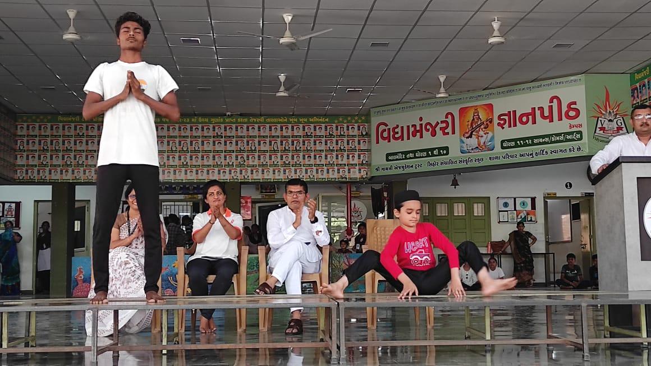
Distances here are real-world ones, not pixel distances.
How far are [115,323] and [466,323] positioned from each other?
7.60ft

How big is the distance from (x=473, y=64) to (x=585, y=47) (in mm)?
1418

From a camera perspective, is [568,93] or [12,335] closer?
[12,335]

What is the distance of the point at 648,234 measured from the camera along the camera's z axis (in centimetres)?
409

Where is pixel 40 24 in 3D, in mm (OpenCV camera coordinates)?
(-3085, -1721, 7176)

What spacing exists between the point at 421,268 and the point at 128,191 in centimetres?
220

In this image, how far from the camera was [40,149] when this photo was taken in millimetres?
11289

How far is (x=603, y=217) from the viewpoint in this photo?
4.53 m

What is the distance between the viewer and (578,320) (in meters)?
6.00

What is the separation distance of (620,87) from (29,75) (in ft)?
27.0

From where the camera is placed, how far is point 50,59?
8.40 metres

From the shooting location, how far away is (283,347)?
3814 millimetres

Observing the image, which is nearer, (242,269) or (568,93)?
(242,269)

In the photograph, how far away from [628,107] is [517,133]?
1.54 meters

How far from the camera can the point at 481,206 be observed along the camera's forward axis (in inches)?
550

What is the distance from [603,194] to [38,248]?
1267cm

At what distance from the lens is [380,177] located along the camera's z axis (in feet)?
37.2

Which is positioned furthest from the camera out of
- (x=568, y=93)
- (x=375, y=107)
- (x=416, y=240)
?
(x=375, y=107)

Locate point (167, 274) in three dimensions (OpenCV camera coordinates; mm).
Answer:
(-2055, 1190, 8617)

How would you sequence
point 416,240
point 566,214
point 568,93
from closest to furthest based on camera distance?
point 416,240 → point 568,93 → point 566,214

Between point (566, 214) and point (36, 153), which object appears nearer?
point (36, 153)

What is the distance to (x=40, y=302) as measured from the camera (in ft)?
11.8

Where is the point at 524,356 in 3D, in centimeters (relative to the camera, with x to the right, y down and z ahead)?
(107, 94, 357)
